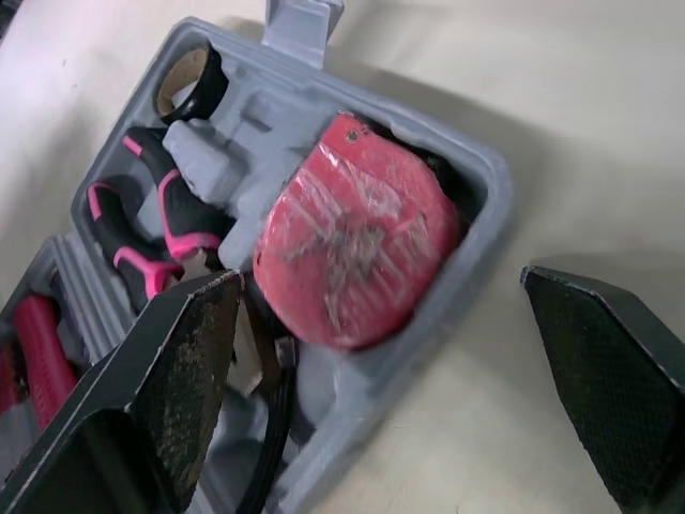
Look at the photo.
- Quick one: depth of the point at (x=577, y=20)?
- 9.8 cm
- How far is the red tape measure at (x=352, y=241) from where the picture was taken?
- 10.5 cm
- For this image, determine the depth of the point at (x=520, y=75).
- 10.2 cm
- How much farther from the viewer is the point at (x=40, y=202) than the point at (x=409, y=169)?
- 18.2 cm
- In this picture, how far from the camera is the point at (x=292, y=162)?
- 12.9 cm
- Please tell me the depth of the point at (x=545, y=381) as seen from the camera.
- 8.7 cm
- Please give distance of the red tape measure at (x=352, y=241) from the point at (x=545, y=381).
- 5.3 cm
